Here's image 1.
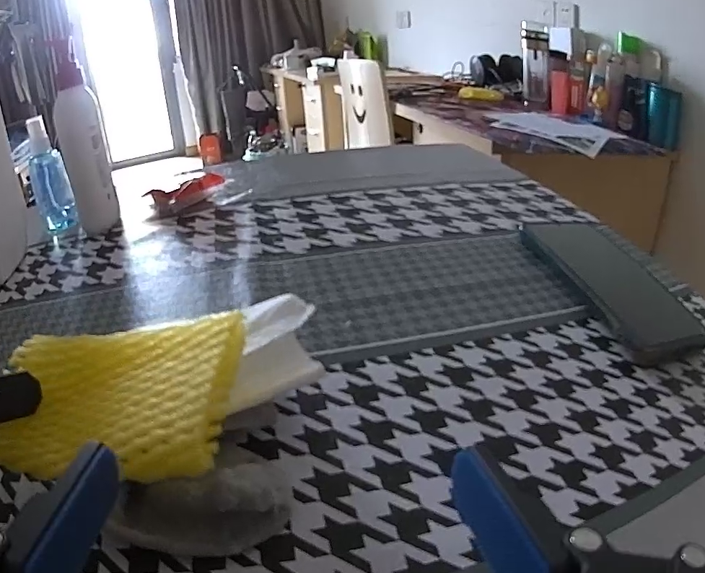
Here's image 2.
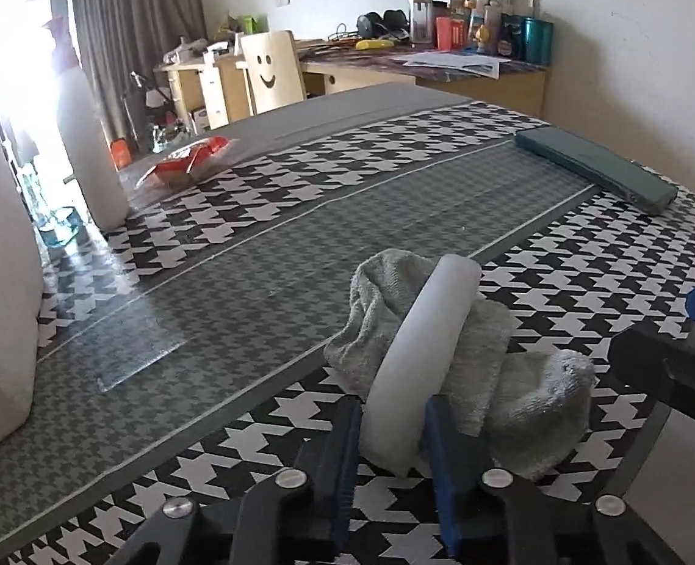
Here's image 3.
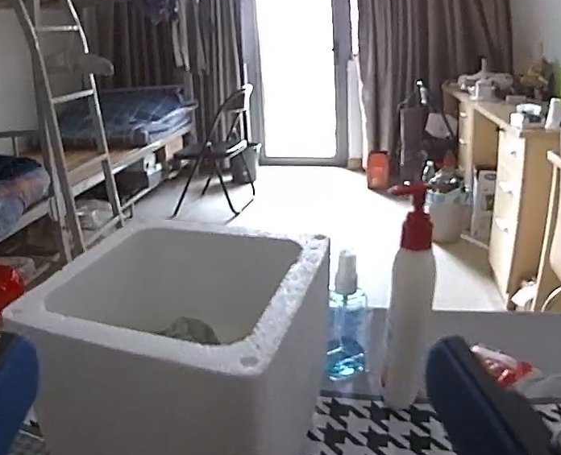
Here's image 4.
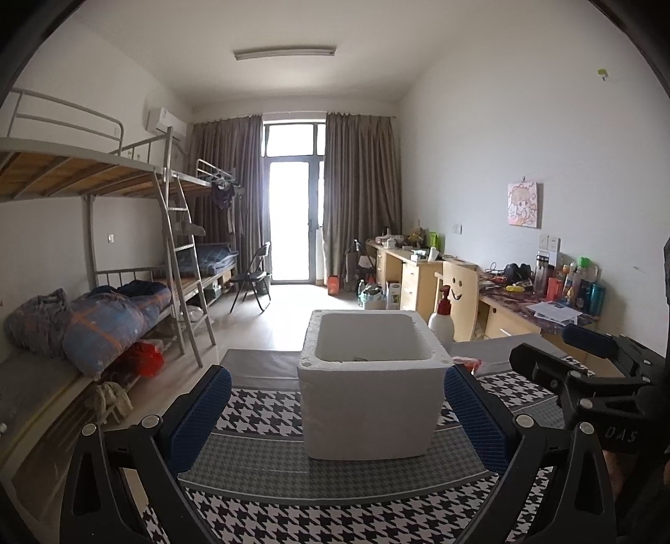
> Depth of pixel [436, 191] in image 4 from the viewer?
260.7 cm
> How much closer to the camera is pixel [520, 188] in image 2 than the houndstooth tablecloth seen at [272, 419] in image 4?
12.0 cm
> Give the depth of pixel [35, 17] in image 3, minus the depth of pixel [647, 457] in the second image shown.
161.9 cm
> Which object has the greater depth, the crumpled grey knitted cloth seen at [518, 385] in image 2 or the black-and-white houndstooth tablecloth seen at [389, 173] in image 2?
the black-and-white houndstooth tablecloth
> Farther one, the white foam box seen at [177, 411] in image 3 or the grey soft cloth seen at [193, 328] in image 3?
the grey soft cloth
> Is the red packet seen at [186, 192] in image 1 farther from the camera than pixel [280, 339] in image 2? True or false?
true
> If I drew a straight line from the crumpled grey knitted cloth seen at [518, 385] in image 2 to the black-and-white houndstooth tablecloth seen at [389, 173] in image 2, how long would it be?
21.2 cm
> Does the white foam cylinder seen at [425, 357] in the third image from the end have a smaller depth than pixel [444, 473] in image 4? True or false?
true
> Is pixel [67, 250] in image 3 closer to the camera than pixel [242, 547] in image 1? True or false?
false
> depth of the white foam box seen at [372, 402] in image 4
26.6 cm
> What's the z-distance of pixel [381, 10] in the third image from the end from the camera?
126.5 cm
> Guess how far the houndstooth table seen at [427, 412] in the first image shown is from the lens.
18.9 cm
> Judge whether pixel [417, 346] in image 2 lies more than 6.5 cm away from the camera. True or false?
true
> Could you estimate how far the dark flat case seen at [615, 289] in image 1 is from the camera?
25.5 cm
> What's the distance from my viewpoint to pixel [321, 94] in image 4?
313.5 cm
